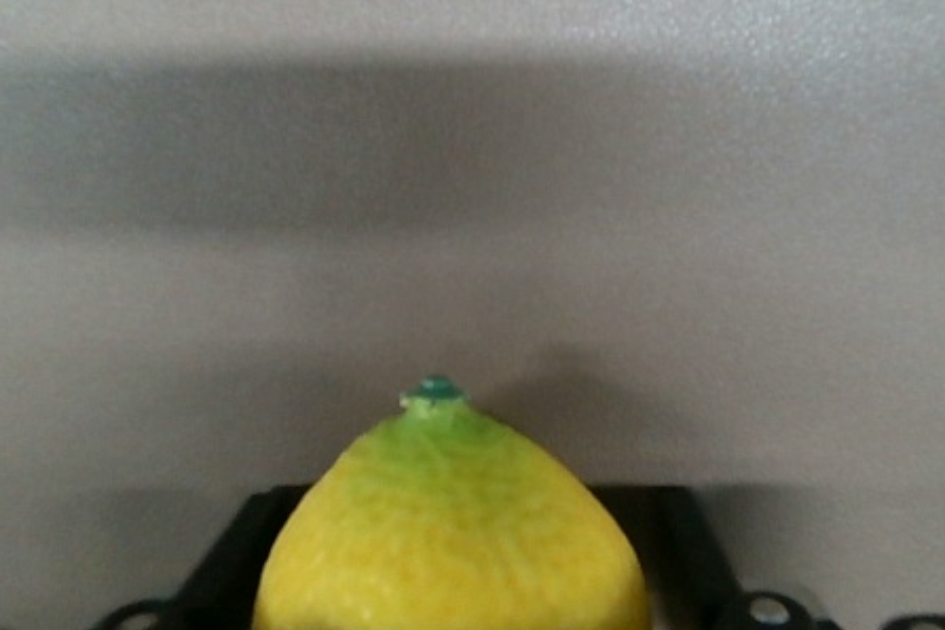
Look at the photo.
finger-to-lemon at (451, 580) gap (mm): 66
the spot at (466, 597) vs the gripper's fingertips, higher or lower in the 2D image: lower
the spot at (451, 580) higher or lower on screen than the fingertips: lower
